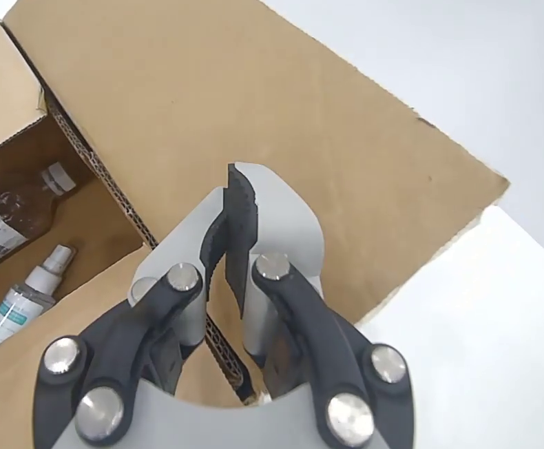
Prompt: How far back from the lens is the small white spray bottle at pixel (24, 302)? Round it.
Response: Roughly 26 centimetres.

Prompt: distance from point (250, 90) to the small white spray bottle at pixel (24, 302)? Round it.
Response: Roughly 26 centimetres.

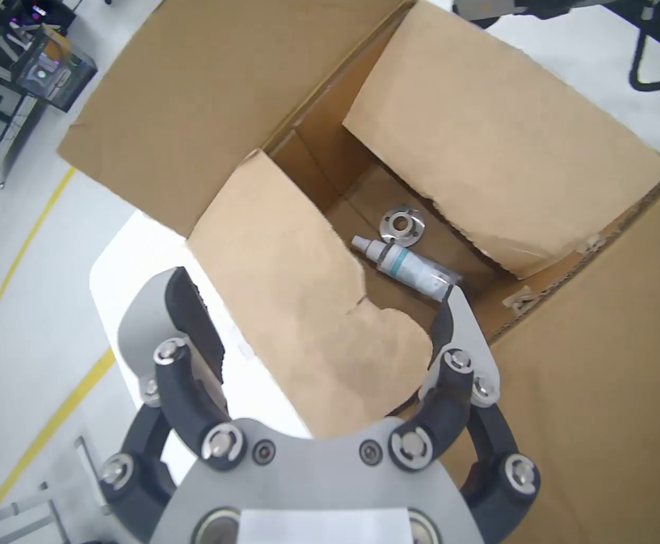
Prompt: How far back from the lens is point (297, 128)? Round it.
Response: Roughly 24 centimetres.

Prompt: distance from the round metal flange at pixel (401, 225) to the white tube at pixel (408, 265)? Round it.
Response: Roughly 6 centimetres.

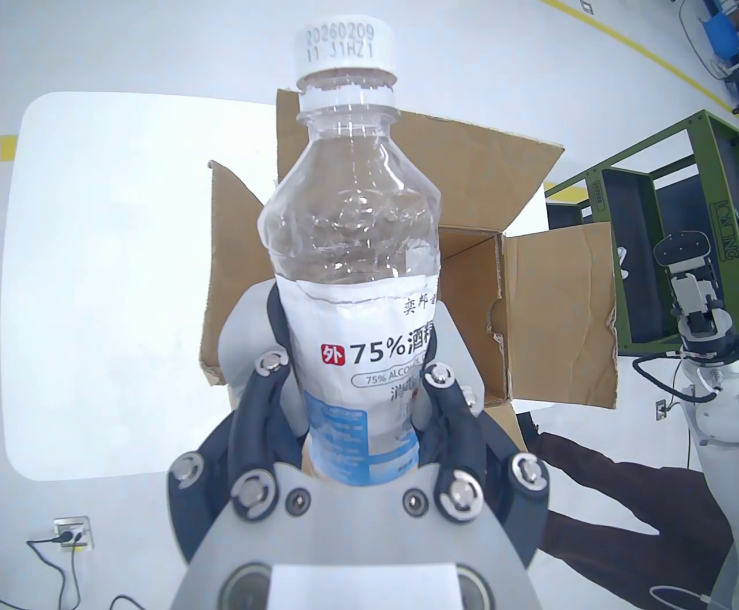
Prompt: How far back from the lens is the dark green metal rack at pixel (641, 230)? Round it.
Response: Roughly 102 centimetres.

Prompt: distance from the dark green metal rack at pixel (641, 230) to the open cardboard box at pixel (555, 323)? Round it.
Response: Roughly 115 centimetres.

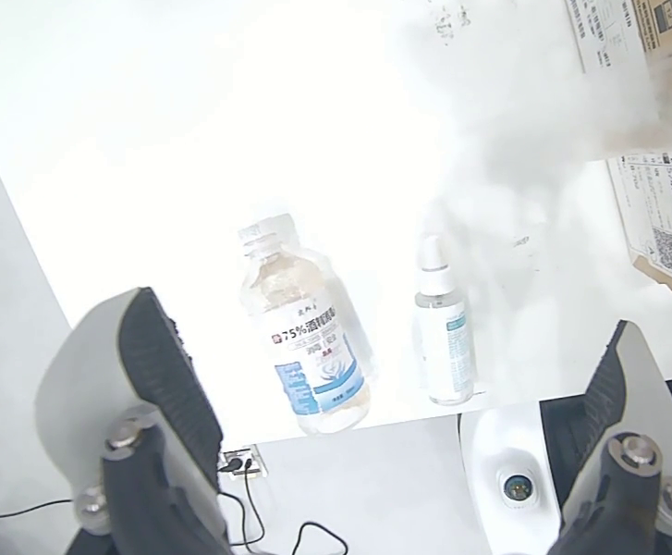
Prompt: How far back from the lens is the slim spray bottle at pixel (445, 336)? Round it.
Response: Roughly 34 centimetres.

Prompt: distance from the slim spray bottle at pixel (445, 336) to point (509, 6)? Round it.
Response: Roughly 24 centimetres.

